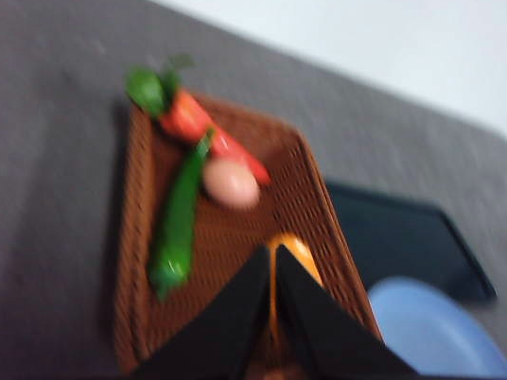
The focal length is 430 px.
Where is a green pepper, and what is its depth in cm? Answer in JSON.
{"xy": [169, 262], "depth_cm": 30.7}
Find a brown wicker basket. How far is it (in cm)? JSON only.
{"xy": [294, 205], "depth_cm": 43.9}
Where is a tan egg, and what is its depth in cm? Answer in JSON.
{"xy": [229, 181], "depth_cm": 39.9}
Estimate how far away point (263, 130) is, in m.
0.482
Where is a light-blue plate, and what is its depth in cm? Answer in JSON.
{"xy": [427, 328], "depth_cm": 45.7}
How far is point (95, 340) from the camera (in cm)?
28.9
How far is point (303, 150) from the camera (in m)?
0.472
